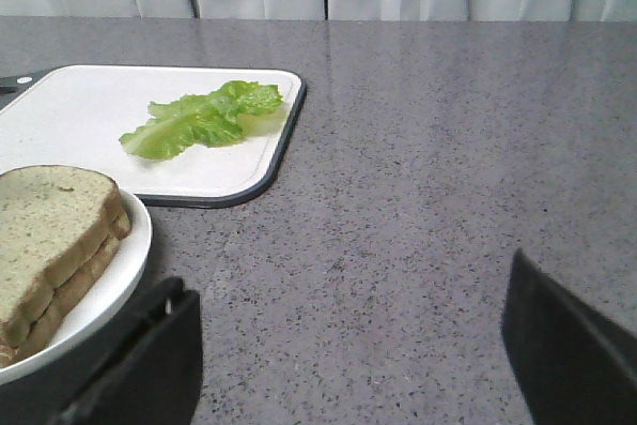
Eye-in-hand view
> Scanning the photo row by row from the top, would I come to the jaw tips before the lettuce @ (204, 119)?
No
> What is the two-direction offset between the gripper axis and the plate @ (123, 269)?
Left 15.0 cm and down 11.9 cm
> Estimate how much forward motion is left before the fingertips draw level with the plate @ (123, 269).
Roughly 21.1 cm
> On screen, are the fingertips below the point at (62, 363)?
No
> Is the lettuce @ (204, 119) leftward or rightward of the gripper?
Left
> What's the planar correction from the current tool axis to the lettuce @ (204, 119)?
Left 13.1 cm and down 6.0 cm
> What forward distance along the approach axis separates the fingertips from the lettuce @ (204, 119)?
Roughly 37.6 cm
